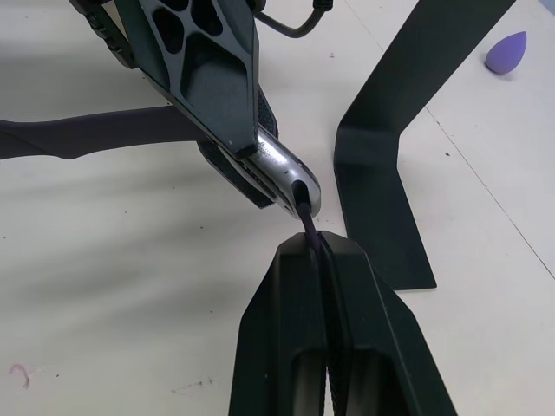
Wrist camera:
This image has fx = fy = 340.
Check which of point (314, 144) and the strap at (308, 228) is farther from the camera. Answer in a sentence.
Measured from the camera, the farther of point (314, 144) and the strap at (308, 228) is point (314, 144).
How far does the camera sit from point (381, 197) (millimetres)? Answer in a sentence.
Point (381, 197) appears at a camera distance of 259 mm.
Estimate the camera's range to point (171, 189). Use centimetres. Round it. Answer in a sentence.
The distance between the lens and point (171, 189) is 21 cm.
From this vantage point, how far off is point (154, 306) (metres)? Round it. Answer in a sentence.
From the lens, point (154, 306) is about 0.18 m away.
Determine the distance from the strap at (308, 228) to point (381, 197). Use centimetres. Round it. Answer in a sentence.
From the strap at (308, 228) to point (381, 197) it is 19 cm.
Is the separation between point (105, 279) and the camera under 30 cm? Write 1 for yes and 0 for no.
1
